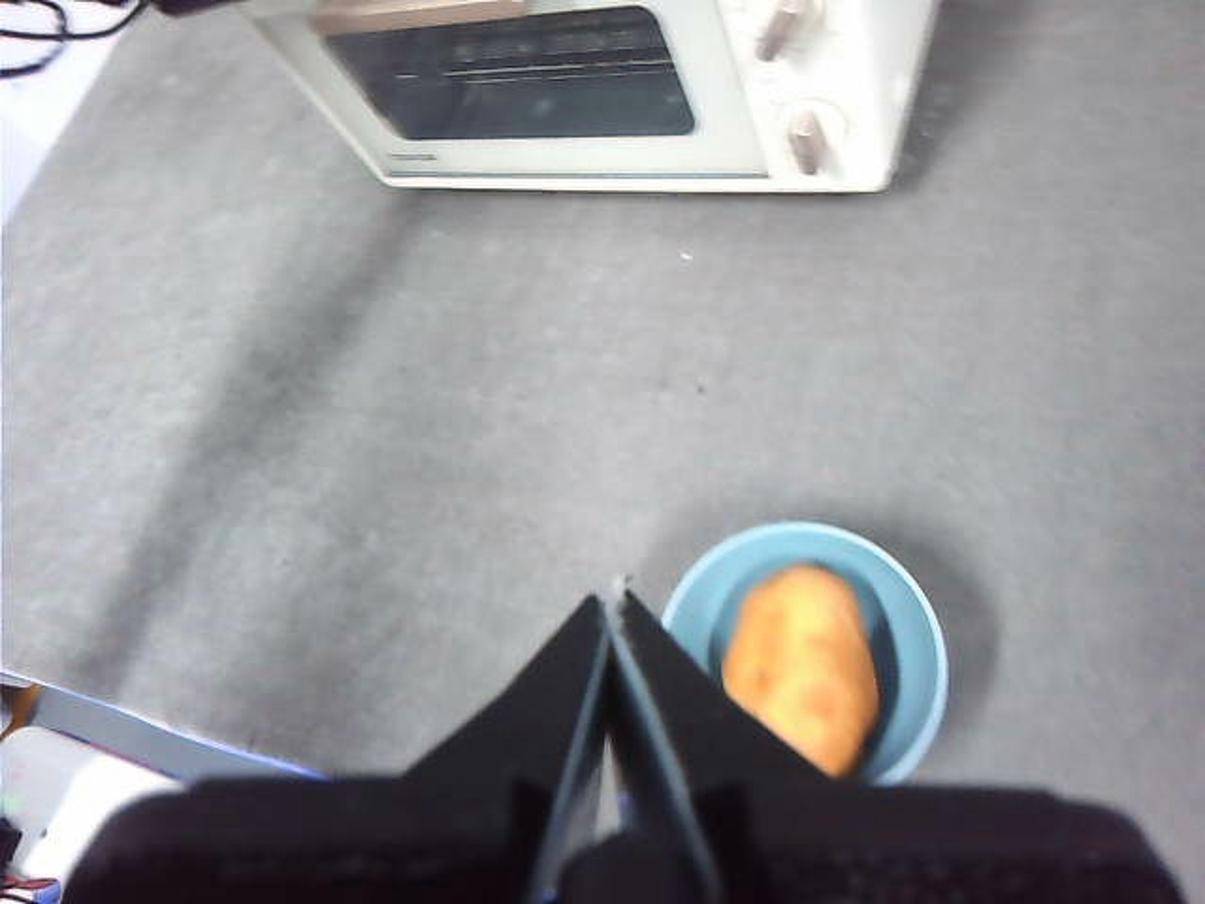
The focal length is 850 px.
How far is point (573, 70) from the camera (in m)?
0.46
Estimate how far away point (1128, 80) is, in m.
0.48
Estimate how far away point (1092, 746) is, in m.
0.36
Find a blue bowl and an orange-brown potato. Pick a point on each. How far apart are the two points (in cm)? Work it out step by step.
Blue bowl: pixel (902, 648), depth ≈ 37.1 cm
Orange-brown potato: pixel (804, 663), depth ≈ 35.1 cm
Offset across the image ≈ 4.7 cm
Depth offset = 37.1 - 35.1 = 2.0 cm
Total distance = sqrt(offset across the image^2 + depth offset^2) = sqrt(4.7^2 + 2.0^2) = 5.1 cm
